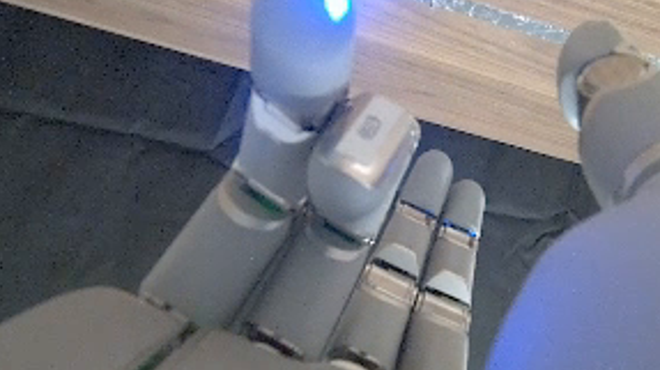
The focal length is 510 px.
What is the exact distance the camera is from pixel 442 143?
1.889ft

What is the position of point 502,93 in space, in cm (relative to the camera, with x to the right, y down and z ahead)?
(14.8, -7.1, 42.7)

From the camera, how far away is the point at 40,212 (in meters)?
0.58

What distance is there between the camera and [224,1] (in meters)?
0.40

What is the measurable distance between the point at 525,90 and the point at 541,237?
0.761 ft

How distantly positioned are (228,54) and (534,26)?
0.987 ft

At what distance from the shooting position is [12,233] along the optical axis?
1.913ft

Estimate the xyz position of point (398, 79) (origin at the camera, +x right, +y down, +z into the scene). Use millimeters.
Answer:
(64, -85, 459)

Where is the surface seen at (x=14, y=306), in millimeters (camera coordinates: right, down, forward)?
(-332, 124, 580)

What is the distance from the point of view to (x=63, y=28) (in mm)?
583

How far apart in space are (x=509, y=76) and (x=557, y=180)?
0.24 meters

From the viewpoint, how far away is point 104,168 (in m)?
0.58

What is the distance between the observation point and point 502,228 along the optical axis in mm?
579

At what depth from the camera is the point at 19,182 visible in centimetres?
58.4

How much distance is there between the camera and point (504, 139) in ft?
1.80
